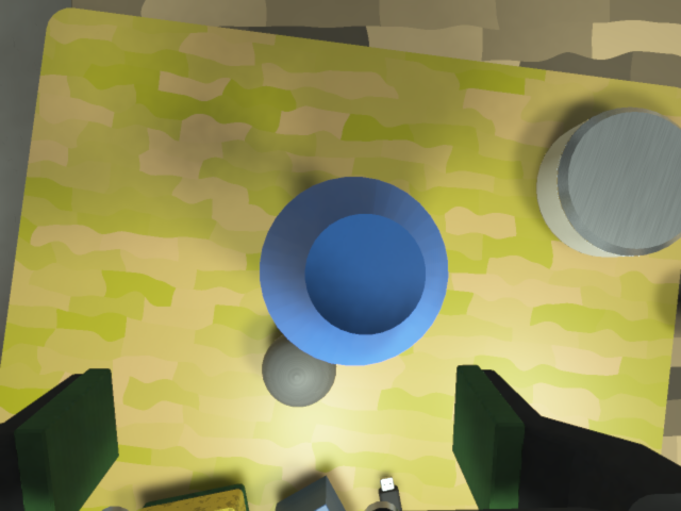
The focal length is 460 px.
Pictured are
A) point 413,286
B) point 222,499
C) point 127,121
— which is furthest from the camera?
point 127,121

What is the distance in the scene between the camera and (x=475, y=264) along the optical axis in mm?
291

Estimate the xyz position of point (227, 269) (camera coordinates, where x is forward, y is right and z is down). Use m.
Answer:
(0.287, -0.070, 0.009)

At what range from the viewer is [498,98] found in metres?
0.293

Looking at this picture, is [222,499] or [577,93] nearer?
[222,499]

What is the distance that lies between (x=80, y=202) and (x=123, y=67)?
88 millimetres

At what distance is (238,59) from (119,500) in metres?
0.283

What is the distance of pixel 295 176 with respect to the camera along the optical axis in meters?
0.289

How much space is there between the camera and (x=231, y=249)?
0.288m

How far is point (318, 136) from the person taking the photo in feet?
0.952

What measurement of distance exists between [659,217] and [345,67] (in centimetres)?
20.3

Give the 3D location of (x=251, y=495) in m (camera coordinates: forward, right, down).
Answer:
(0.285, -0.055, 0.148)

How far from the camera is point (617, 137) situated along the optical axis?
0.259m

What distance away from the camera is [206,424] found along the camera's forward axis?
0.285 meters

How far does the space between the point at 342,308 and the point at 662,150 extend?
0.795 ft

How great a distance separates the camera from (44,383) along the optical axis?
284 millimetres
